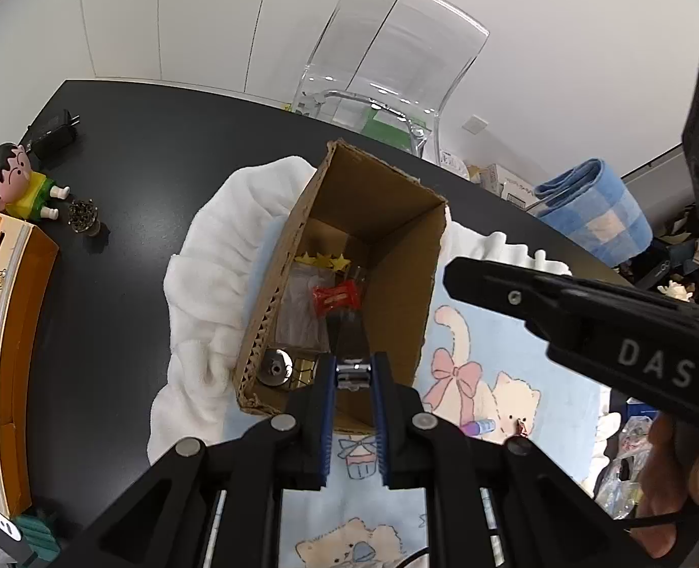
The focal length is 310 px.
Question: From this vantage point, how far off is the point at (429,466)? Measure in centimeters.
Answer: 6.6 centimeters.

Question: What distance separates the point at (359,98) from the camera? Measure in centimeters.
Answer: 85.0 centimeters.

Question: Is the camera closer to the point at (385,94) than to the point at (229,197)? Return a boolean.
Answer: False

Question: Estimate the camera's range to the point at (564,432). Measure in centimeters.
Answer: 42.4 centimeters.

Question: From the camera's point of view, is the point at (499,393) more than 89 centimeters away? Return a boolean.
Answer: False

